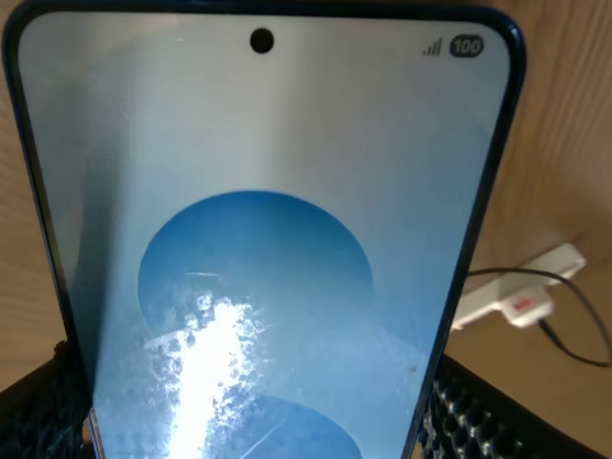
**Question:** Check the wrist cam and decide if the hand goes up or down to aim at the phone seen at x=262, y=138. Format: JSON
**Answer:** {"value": "up"}

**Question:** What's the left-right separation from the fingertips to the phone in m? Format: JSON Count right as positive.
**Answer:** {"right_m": 0.002}

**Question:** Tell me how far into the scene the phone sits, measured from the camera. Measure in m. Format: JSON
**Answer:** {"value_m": 0.064}

